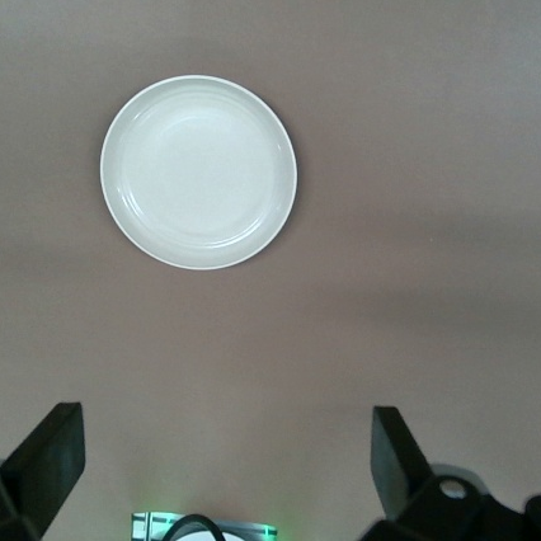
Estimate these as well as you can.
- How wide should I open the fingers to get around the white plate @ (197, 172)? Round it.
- 20 cm.
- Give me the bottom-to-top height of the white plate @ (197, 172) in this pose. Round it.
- 2 cm.
